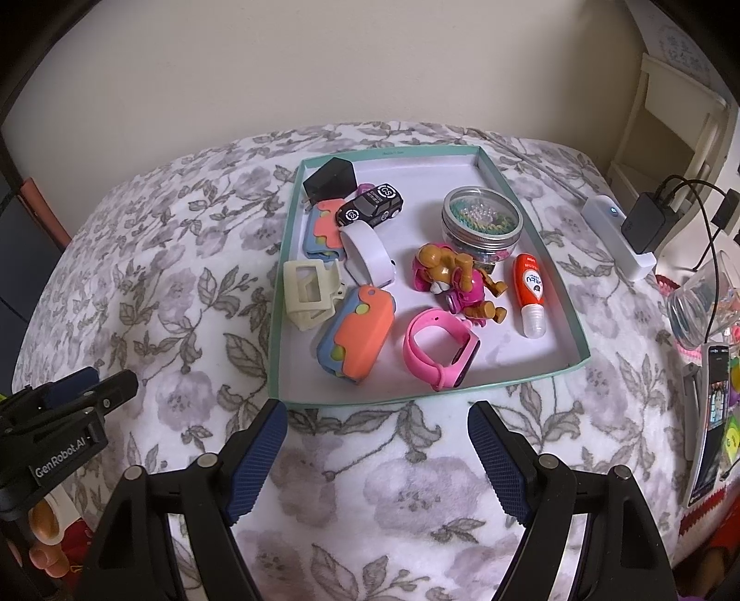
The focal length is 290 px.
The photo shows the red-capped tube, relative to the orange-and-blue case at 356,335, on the right.
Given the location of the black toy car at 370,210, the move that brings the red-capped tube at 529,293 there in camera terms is 5.0 inches left, 3.0 inches up and 1.5 inches forward.
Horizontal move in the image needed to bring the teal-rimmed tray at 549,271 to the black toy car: left.
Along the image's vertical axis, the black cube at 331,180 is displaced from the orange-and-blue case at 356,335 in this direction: up.
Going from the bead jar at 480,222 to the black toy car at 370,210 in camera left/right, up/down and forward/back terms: 3.4 inches left, 0.8 inches up and 1.4 inches forward.
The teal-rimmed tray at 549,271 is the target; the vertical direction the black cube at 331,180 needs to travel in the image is down.
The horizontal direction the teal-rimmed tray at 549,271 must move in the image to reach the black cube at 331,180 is left.
